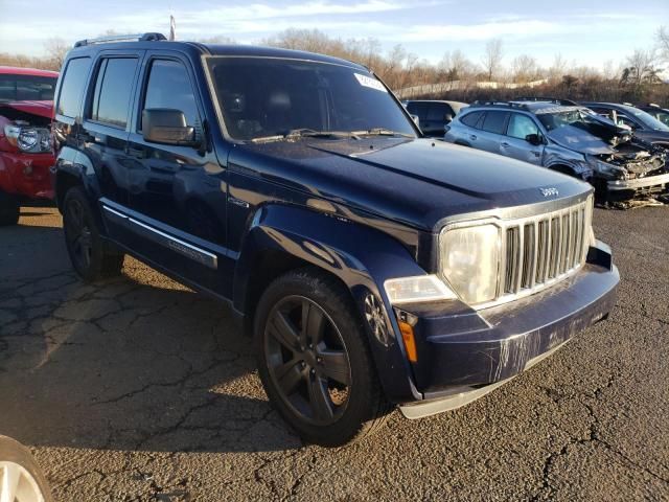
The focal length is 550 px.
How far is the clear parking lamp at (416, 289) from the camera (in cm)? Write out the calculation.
Edges: (385, 293), (448, 287)
True span ≈ 26.1 cm
Span in the image = sqrt((448 - 385)^2 + (293 - 287)^2) = 63 px
Distance = focal length * true span / span in the image = 550 * 26.1 / 63 = 227.9 cm
